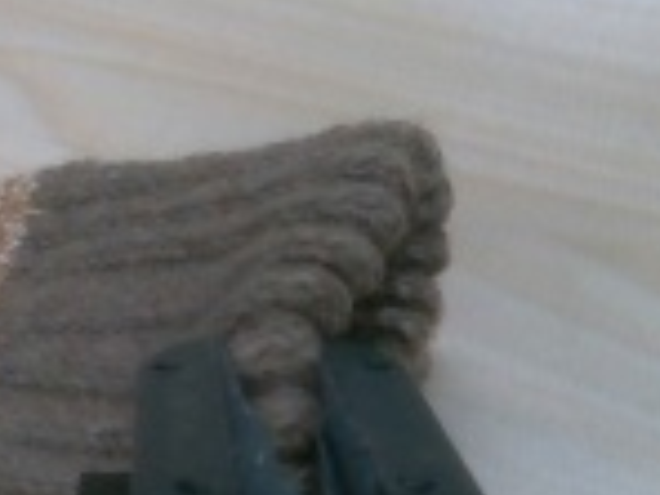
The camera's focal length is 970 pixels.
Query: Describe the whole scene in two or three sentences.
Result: A piece of ribbed, grayish-brown knitted fabric lies on a pale surface with a faint wood-like grain. Two dark gripper fingers reach in from the bottom of the view, with a fold of the fabric between them. A bit of lighter, orange-tan material shows at the left edge, and the picture is rather blurry.
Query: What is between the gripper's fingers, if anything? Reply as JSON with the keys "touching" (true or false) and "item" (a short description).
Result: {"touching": true, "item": "ribbed, grayish-brown knitted fabric"}
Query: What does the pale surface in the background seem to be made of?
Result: It seems to be made of light wood, or something with a wood-like grain.
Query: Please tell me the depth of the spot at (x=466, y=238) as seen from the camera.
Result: ~18.0 centimetres
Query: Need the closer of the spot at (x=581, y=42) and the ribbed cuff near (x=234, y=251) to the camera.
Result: The ribbed cuff near (x=234, y=251)
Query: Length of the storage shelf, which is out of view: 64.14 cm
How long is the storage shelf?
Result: The storage shelf is 64.14 cm long.
